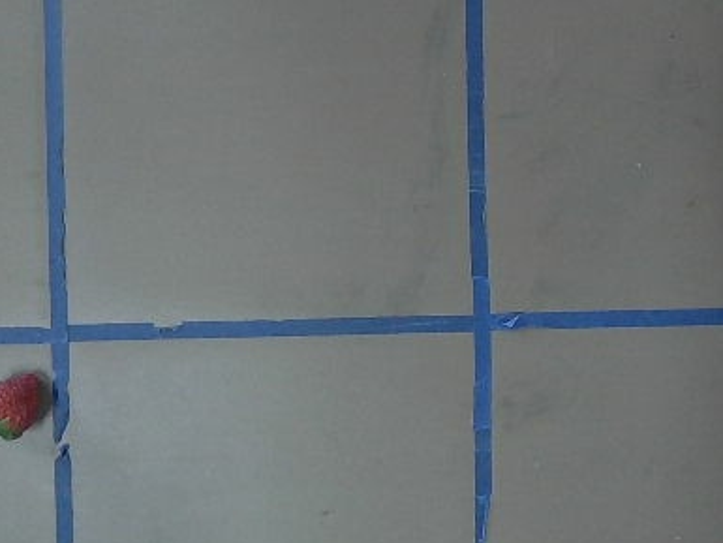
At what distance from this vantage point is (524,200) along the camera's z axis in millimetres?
503

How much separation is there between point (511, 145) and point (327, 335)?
0.154 meters

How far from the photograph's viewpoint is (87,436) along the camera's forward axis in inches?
20.33

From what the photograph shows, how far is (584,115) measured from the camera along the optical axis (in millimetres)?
500

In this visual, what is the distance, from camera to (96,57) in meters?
0.510

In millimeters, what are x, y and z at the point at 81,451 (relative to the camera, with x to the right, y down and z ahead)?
(-162, 105, 517)

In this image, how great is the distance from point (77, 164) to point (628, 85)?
0.321m

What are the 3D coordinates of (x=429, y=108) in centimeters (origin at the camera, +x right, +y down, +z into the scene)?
(3.9, -9.5, 50.4)

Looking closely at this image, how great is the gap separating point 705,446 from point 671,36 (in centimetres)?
24.1

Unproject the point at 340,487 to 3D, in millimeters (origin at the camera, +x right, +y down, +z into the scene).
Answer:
(-12, 126, 511)

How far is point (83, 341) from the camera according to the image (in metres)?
0.515

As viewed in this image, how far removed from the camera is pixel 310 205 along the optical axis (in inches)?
19.99

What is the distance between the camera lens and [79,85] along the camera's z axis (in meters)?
0.511

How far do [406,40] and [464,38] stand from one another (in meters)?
0.034

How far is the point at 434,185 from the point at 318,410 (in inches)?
5.81

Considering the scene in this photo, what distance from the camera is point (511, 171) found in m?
0.503

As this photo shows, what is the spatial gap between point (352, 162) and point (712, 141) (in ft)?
0.690

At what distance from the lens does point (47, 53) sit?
0.511m
